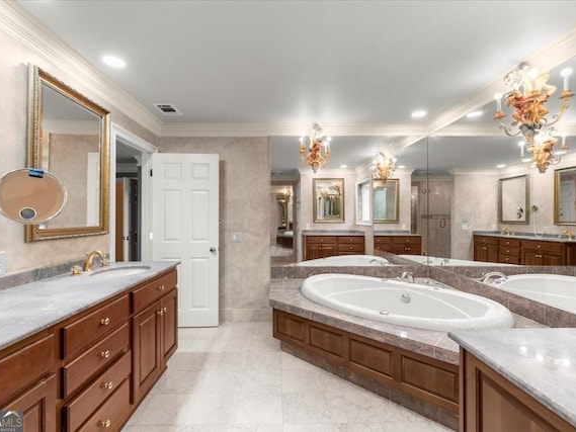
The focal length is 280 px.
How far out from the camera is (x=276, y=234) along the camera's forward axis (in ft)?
11.8

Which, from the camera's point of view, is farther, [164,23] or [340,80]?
[340,80]

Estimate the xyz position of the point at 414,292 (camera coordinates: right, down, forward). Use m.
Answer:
(1.26, 0.77, 2.87)

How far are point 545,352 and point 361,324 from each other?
50.3 inches

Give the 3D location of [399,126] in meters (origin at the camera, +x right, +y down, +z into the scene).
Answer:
(1.35, -1.08, 3.49)

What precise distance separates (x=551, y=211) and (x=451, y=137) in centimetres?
128

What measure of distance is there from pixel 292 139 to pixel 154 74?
1673 millimetres

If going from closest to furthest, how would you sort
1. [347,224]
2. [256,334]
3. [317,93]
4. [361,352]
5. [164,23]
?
[164,23] < [361,352] < [317,93] < [256,334] < [347,224]

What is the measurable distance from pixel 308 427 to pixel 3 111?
2.51 m

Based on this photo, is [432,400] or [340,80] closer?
[432,400]

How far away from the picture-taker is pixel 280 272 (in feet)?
11.6

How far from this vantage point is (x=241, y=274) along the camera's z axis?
3.51 m

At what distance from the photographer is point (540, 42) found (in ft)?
6.20

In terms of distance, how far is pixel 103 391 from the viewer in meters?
1.43

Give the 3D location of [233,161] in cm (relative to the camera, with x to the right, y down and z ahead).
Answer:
(-68, -68, 352)

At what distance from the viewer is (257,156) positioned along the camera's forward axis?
352 cm

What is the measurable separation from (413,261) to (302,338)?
1727 millimetres

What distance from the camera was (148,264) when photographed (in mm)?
2352

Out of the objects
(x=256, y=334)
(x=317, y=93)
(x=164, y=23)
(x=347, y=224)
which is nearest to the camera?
(x=164, y=23)

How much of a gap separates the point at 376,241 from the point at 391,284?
69cm

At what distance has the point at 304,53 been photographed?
6.60 feet

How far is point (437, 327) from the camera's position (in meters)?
1.97

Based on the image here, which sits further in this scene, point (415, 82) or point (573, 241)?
point (415, 82)
